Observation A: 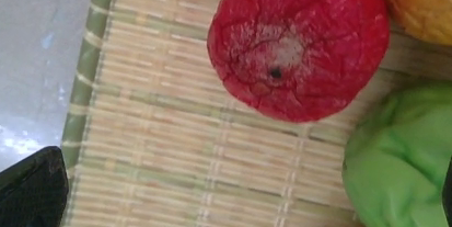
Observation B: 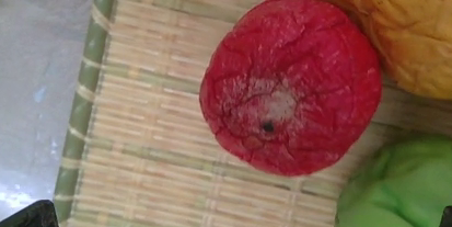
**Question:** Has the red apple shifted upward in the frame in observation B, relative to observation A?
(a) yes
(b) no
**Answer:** b

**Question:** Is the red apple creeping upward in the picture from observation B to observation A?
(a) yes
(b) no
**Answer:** a

